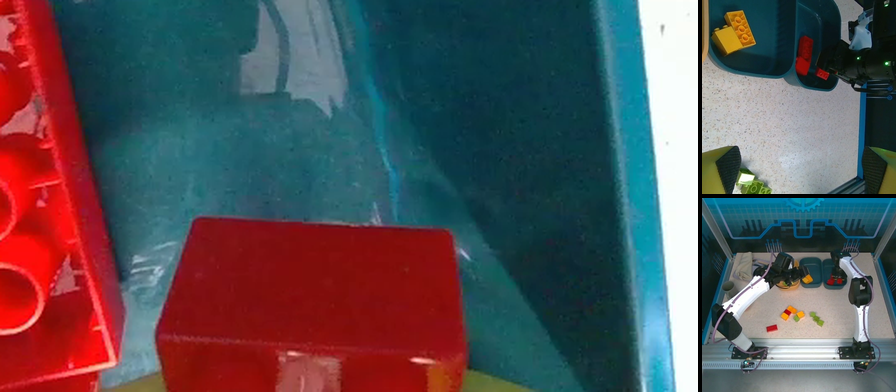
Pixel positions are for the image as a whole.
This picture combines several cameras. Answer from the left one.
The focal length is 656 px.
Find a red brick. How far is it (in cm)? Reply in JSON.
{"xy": [311, 316], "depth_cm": 7.1}
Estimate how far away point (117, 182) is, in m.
0.127
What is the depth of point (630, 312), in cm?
7.9
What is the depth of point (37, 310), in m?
0.107
